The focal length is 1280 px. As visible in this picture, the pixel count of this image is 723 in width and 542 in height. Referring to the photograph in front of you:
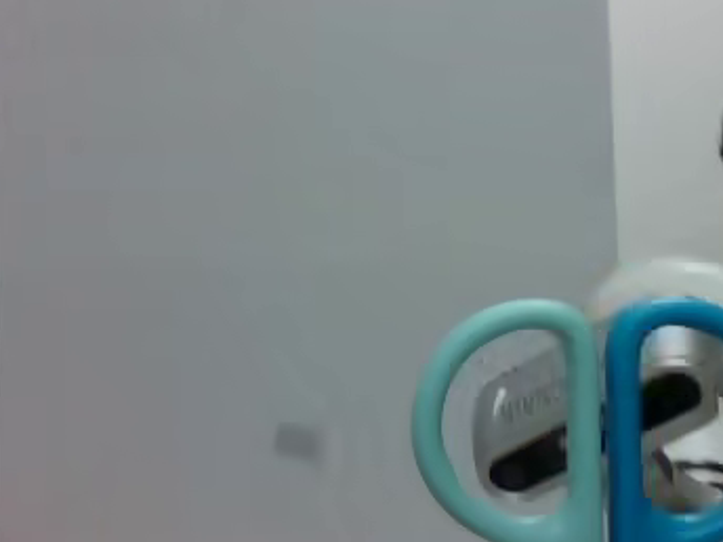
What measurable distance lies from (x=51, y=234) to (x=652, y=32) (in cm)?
189.9

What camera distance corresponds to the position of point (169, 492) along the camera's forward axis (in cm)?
81.8

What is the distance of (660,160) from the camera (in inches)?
97.02

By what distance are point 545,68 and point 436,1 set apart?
0.264ft

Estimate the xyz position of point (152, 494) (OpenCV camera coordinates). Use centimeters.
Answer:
(-13.4, 14.3, 81.8)

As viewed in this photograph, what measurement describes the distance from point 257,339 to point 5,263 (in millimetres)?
172

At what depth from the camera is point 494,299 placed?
2.644 feet

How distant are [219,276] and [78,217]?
99 mm

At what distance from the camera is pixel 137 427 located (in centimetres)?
81.8

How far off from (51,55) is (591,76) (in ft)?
1.13

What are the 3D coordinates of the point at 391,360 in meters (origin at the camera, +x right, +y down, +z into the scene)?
(0.019, 0.056, 0.810)

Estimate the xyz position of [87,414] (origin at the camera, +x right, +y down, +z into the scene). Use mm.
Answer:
(-176, 93, 820)

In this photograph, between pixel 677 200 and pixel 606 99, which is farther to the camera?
pixel 677 200

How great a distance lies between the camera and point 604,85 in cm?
80.3

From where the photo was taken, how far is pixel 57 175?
0.82 metres

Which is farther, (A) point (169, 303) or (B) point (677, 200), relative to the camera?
(B) point (677, 200)

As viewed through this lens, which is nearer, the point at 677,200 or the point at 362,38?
the point at 362,38

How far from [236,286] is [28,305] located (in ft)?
0.45

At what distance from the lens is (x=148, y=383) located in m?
0.82

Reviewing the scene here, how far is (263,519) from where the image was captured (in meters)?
0.81

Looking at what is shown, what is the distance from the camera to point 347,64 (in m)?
0.81
